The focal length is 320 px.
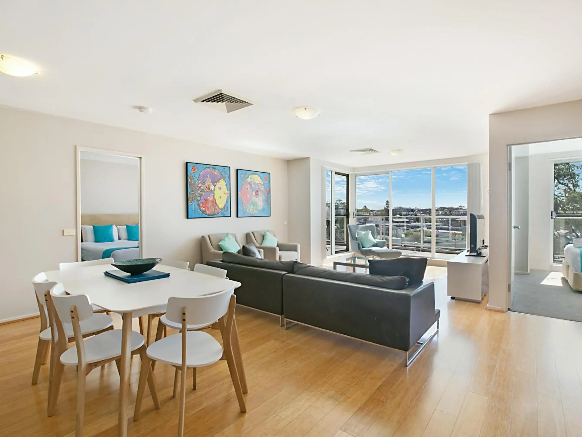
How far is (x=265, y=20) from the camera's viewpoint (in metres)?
2.08

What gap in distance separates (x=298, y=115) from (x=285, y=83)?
31.0 inches

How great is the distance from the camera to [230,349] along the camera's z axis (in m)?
2.04

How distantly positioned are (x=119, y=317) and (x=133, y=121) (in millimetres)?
2626

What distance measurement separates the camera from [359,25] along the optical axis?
7.06 feet

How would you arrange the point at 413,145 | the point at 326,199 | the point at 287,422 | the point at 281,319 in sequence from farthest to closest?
the point at 326,199
the point at 413,145
the point at 281,319
the point at 287,422

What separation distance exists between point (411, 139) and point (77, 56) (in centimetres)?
488

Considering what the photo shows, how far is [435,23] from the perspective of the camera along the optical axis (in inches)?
84.2

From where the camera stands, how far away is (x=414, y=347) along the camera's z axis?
2.98 m

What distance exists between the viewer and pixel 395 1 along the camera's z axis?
75.3 inches

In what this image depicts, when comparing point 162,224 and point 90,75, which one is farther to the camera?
point 162,224

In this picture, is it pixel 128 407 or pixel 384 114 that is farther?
pixel 384 114

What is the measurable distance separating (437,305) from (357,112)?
9.21ft

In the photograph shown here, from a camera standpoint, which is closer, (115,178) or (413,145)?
(115,178)

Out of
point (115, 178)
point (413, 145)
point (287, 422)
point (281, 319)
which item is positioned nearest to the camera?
point (287, 422)

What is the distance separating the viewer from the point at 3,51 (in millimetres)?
2388

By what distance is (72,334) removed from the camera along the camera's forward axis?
6.91 ft

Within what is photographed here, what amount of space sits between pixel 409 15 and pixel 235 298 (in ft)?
6.89

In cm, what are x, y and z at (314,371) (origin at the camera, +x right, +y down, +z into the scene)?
(19, 125, 259)

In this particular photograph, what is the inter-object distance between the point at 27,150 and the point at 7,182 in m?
0.44

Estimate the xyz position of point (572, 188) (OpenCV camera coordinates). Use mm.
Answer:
(5175, -551, 6022)

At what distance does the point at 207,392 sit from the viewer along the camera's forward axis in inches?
89.6

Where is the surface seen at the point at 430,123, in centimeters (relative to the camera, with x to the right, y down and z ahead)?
(198, -134, 460)
